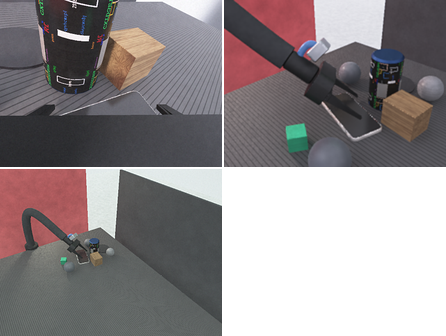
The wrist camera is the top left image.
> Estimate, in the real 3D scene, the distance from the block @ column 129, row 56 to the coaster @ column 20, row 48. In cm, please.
Just about 15.2 centimeters.
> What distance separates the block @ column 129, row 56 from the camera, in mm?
The camera is 143 millimeters from the block @ column 129, row 56.
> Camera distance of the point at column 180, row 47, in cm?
Maybe 35.1 centimeters.
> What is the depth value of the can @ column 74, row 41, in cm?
Its depth is about 10.0 centimeters.
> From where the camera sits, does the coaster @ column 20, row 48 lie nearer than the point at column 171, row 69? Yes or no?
yes
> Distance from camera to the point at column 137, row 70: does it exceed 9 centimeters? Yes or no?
yes
